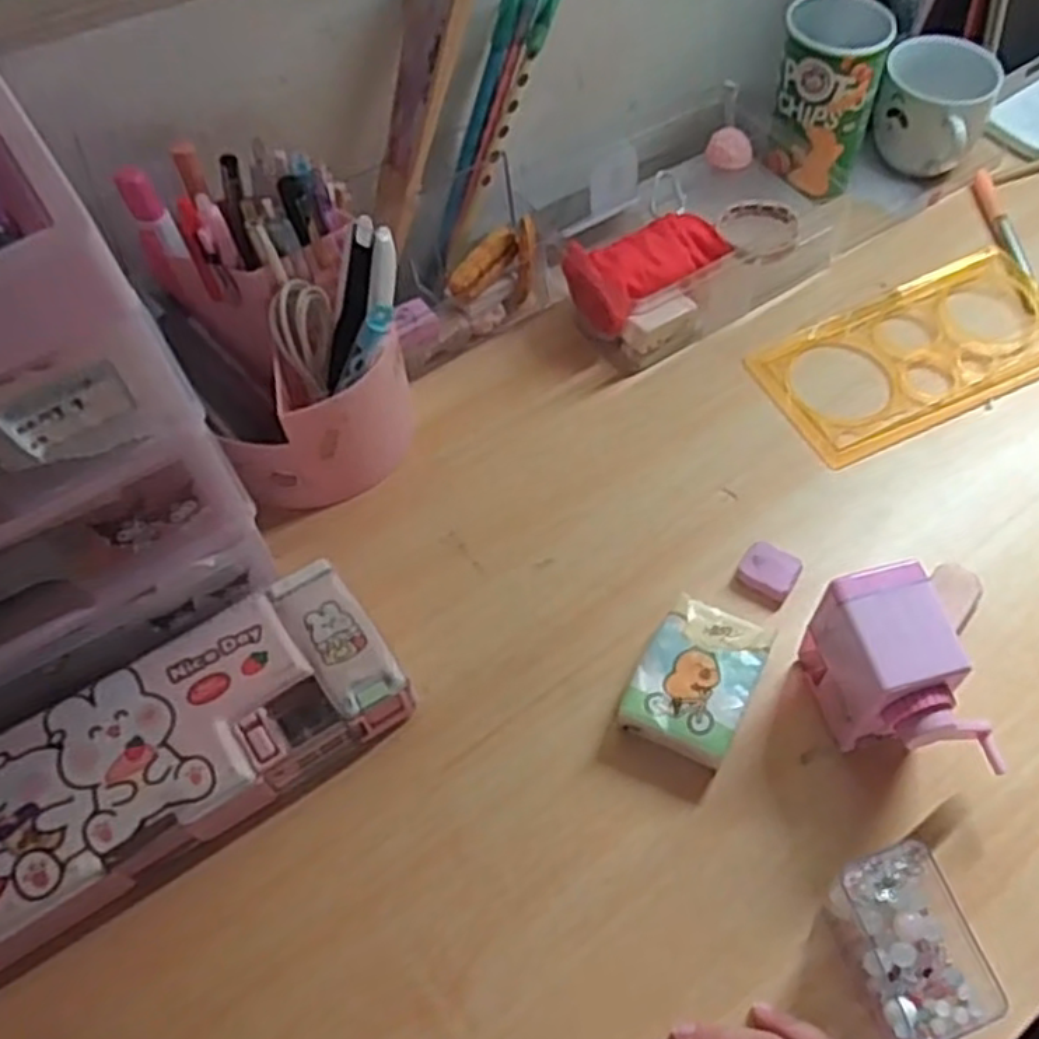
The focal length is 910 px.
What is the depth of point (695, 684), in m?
0.43
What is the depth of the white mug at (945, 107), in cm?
63.7
